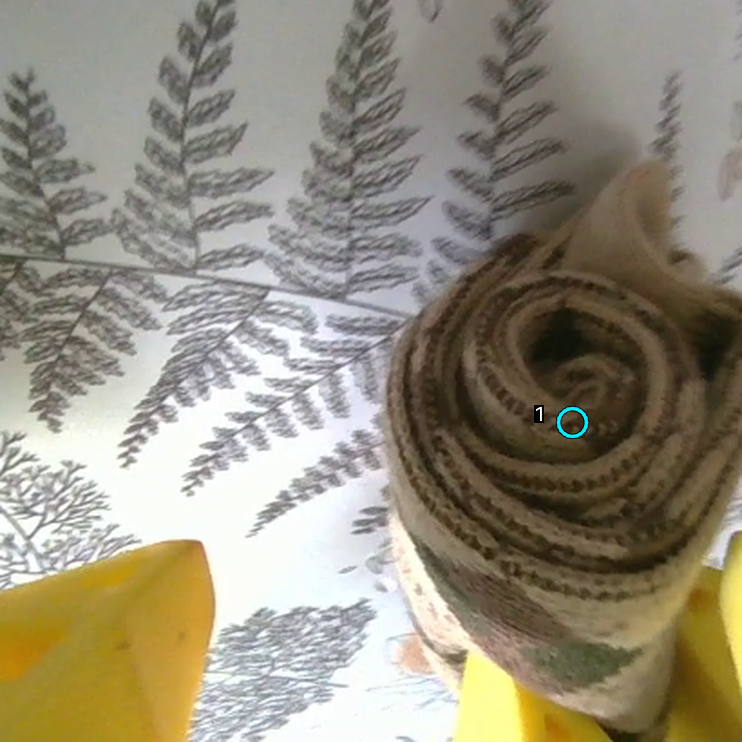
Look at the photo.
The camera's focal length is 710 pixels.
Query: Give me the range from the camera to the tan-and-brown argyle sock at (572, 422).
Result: about 79 mm
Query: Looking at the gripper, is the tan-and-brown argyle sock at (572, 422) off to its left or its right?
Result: right
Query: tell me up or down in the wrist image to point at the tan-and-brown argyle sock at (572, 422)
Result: up
